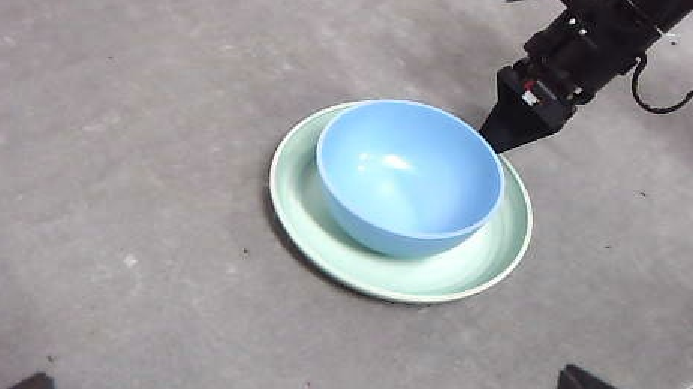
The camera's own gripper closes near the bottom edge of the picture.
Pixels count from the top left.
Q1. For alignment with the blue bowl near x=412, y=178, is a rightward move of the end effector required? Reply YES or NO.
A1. YES

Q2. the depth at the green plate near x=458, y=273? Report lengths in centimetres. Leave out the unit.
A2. 49.6

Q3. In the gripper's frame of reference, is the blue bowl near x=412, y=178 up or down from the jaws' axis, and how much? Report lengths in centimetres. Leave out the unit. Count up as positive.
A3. -8.3

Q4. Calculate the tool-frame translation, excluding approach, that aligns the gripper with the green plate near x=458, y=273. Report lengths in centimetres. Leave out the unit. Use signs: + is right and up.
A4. [10.8, -13.6]

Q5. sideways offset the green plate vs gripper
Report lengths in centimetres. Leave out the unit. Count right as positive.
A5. 10.8

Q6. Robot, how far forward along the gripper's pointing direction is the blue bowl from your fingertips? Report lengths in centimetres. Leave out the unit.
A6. 41.2

